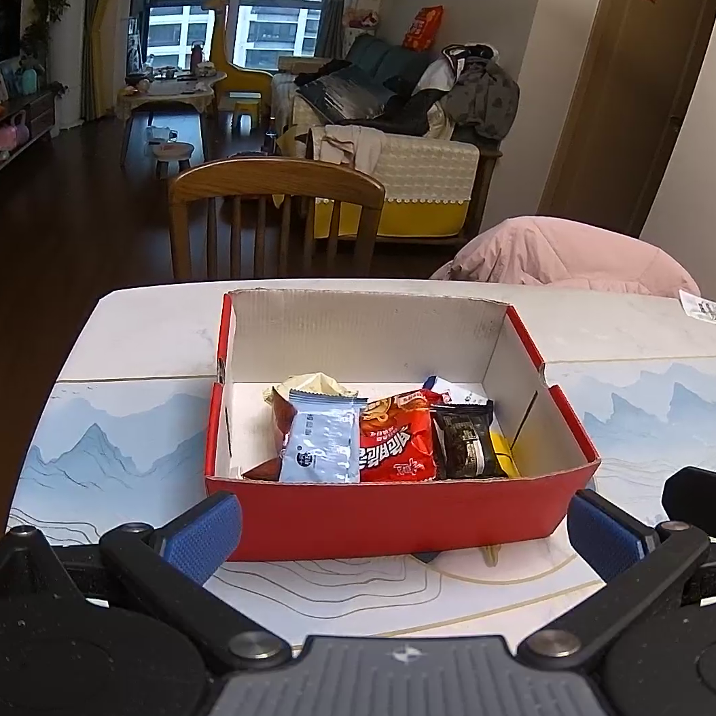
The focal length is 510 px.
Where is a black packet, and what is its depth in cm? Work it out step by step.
Pixel: (468, 440)
Endpoints: (435, 445), (492, 438)
Size in pixels = √((492 − 435)² + (445 − 438)²) = 57 px
True size ≈ 4.9 cm
Distance = focal length × true size ÷ size in pixels = 510 × 4.9 ÷ 57 = 43.8 cm
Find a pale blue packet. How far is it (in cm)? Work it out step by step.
Pixel: (322, 440)
Endpoints: (287, 436), (359, 442)
Size in pixels = √((359 − 287)² + (442 − 436)²) = 72 px
True size ≈ 5.3 cm
Distance = focal length × true size ÷ size in pixels = 510 × 5.3 ÷ 72 = 37.5 cm
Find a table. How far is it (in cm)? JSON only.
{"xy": [127, 437], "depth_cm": 41.7}
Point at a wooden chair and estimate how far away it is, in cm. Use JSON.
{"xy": [276, 179], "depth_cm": 96.1}
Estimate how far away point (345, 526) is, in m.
0.338
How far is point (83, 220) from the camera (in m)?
2.198
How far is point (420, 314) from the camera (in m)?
0.493
